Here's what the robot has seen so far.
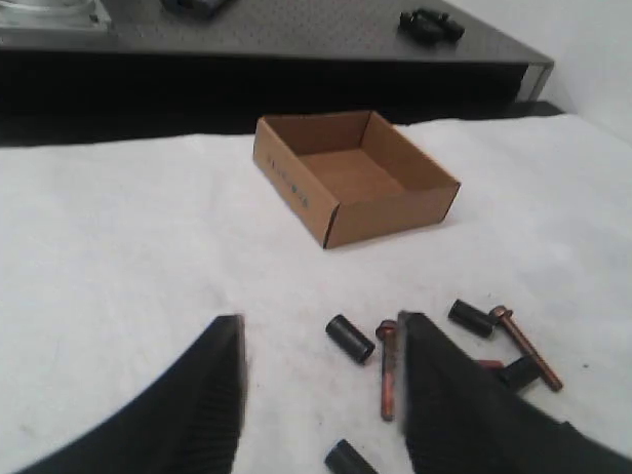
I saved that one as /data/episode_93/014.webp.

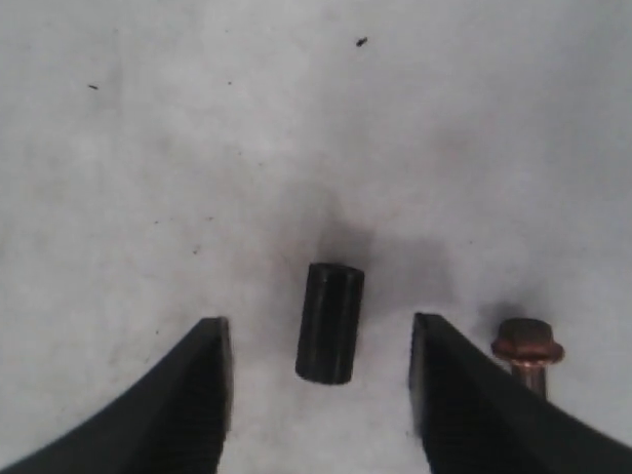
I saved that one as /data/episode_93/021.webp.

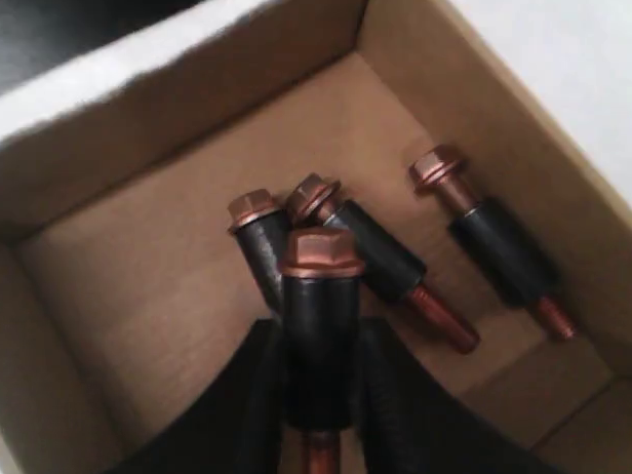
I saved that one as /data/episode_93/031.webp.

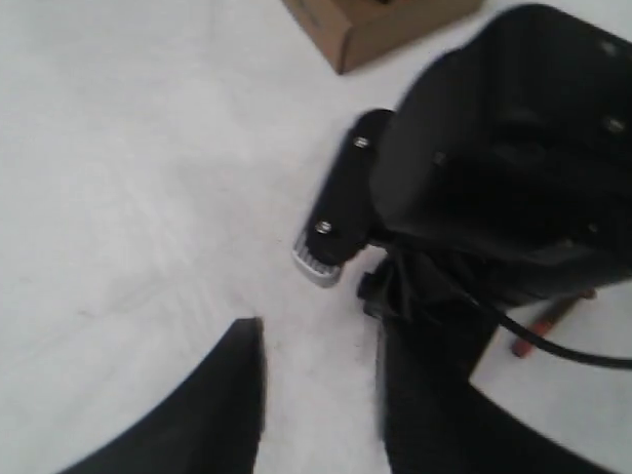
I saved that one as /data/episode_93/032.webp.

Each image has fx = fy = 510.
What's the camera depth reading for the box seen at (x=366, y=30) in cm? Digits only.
38.3
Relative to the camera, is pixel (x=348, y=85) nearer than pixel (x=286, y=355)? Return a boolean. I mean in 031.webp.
False
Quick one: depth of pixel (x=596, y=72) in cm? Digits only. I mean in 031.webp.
21.3
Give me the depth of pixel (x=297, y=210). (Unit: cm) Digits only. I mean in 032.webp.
35.1
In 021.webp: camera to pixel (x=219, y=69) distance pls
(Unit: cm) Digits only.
17.4
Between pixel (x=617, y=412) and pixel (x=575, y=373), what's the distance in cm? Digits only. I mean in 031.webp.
2.1
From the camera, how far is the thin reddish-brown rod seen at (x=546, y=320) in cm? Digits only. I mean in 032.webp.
34.1
